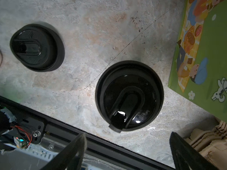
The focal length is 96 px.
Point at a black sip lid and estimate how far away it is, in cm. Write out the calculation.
Pixel: (129, 95)
Opposite edges: (115, 63), (143, 127)
Span in pixels = sqrt((143 - 115)**2 + (127 - 63)**2) = 70 px
Physical span ~ 8.0 cm
Depth = focal length * physical span / span in pixels = 96 * 8.0 / 70 = 11.0 cm
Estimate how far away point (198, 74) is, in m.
0.14
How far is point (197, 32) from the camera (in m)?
0.15
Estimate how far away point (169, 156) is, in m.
0.28
